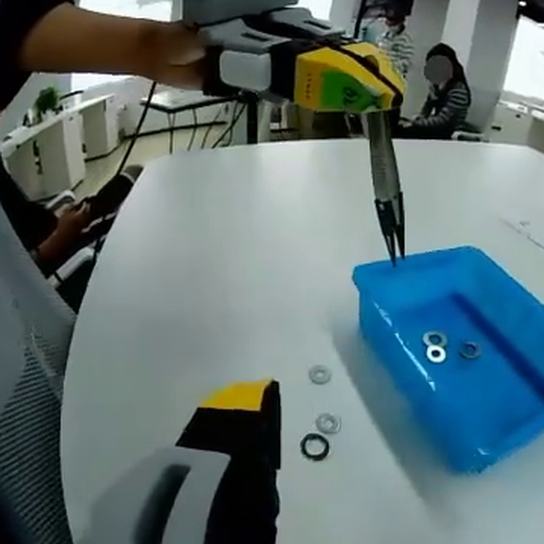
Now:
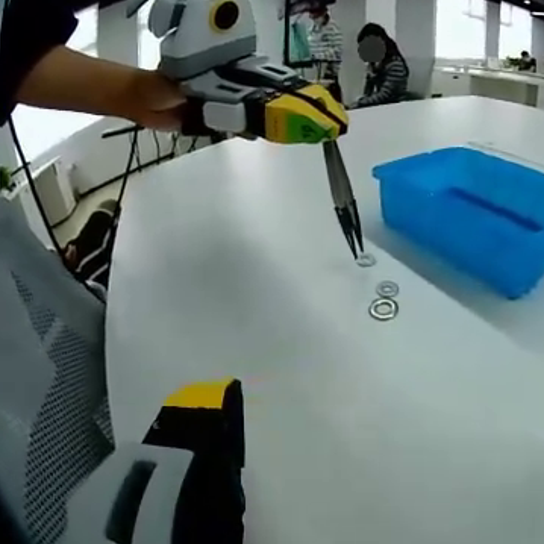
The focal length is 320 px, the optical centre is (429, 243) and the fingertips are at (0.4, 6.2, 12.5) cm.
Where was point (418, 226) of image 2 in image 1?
[390, 351]
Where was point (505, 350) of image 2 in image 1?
[432, 542]
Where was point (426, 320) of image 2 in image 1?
[355, 476]
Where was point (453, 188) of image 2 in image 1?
[455, 295]
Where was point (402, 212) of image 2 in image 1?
[375, 330]
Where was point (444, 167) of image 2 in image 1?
[447, 270]
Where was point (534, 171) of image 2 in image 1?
out of view
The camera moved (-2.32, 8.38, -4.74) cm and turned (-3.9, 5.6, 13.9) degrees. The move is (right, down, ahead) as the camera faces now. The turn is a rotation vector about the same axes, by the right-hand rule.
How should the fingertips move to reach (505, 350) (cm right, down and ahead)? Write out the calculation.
In image 1: (432, 542)
Lens distortion: too large to triangulate
Estimated depth ≈ 17.8 cm
Right of the camera ≈ 4.5 cm
Down from the camera ≈ 6.3 cm
Offset = (right, down, depth) − fingertips = (4.5, 6.3, 17.8) − (0.4, 6.2, 12.5) = (4.1, 0.1, 5.3) cm
Would closing now pinch that exact spot? no
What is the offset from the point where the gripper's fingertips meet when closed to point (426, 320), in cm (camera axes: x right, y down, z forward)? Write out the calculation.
In image 1: (355, 476)
Lens distortion: too large to triangulate
Estimated depth ≈ 19.9 cm
Right of the camera = (x − centre x) × depth ÷ focal length = (426 − 429) × 19.9 ÷ 320 = -0.2 cm
Down from the camera = (y − centre y) × depth ÷ focal length = (320 − 243) × 19.9 ÷ 320 = 4.8 cm
Offset = (right, down, depth) − fingertips = (-0.2, 4.8, 19.9) − (0.4, 6.2, 12.5) = (-0.6, -1.4, 7.4) cm
Would closing now pinch that exact spot? no
